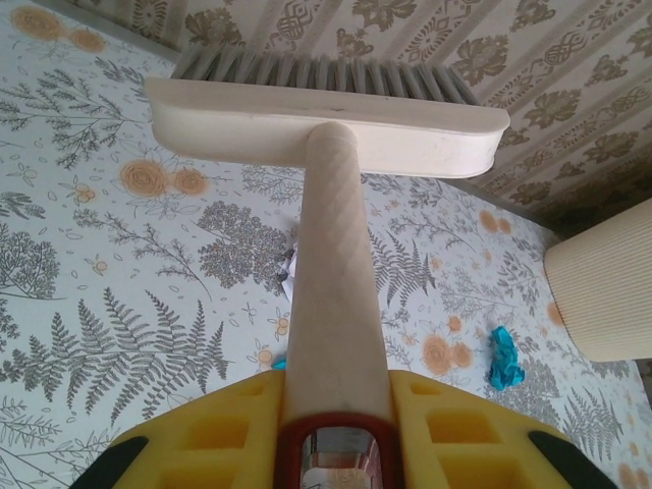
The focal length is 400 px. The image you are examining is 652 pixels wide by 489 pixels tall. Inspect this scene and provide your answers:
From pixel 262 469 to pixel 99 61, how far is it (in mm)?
454

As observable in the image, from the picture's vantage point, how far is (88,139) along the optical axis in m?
0.35

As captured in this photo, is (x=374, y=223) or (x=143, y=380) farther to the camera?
(x=374, y=223)

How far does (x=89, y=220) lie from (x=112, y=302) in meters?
0.07

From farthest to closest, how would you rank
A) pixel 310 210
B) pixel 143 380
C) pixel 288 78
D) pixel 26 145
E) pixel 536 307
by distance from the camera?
1. pixel 536 307
2. pixel 26 145
3. pixel 143 380
4. pixel 288 78
5. pixel 310 210

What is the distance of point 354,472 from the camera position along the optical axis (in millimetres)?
67

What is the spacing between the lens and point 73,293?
0.30 metres

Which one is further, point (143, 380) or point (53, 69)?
point (53, 69)

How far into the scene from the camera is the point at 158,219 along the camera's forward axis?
0.36 metres

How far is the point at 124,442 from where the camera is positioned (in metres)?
0.06

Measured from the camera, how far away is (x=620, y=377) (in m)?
0.65

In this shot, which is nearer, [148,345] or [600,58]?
[148,345]

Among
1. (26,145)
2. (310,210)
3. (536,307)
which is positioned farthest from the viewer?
(536,307)

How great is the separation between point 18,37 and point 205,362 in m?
0.34

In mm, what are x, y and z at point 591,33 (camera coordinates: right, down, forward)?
(292, -236, 437)

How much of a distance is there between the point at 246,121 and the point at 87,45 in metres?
0.35

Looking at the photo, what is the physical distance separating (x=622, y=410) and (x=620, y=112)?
45.1 centimetres

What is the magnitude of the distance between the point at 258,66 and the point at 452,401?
0.527ft

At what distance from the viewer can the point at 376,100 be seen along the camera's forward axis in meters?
0.16

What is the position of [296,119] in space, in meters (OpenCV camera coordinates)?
(-0.012, -0.048, 0.151)

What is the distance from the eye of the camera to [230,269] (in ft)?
1.23

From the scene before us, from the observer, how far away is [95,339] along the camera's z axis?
0.974 feet

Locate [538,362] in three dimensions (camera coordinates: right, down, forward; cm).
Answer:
(29.5, 16.5, 55.6)
